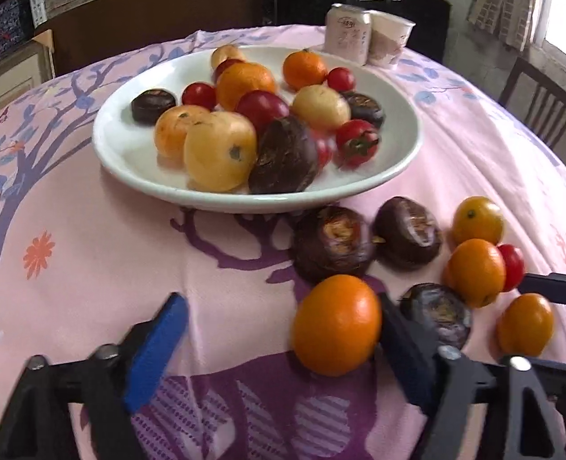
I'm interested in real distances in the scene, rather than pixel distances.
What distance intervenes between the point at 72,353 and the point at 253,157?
0.141 m

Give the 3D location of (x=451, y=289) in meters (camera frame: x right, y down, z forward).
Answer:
(0.082, 0.029, 0.114)

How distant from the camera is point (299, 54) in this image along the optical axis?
0.735 ft

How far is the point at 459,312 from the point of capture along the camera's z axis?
105 mm

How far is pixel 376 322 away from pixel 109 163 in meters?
0.149

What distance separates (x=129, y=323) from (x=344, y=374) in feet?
0.332

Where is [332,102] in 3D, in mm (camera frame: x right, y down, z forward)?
(33, -84, 166)

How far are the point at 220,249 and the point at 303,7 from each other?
103.32 inches

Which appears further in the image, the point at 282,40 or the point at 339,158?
the point at 282,40

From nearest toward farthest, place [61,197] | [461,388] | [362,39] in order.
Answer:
[461,388] → [61,197] → [362,39]

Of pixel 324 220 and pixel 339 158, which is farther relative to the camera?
pixel 339 158

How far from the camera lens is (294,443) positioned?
0.087 metres

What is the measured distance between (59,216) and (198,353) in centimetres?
13.7

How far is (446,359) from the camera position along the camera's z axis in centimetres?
6.5

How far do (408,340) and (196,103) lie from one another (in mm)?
206

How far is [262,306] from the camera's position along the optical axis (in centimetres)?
12.3

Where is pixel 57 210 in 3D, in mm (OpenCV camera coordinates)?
(-158, -13, 145)

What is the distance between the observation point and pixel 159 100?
0.617 feet

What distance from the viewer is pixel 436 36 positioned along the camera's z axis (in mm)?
990

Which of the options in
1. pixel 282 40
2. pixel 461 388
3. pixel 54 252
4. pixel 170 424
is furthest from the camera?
pixel 282 40

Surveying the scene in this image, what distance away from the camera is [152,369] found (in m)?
0.072

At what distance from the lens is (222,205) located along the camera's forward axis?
0.115m

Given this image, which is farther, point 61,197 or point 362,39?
point 362,39
